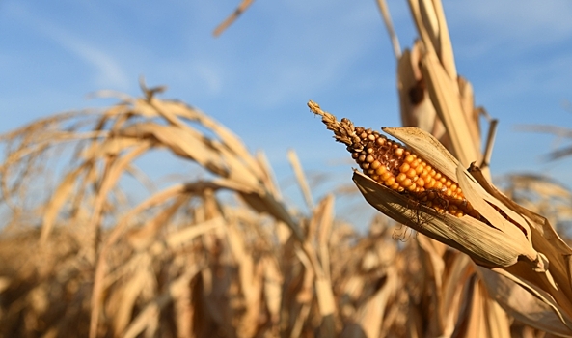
The Euclidean distance from the sunlit corn cob at (397, 167) to the papery husk at (444, 226) measures 6.1 cm.
The sunlit corn cob at (397, 167) is at a depth of 51.7 cm.
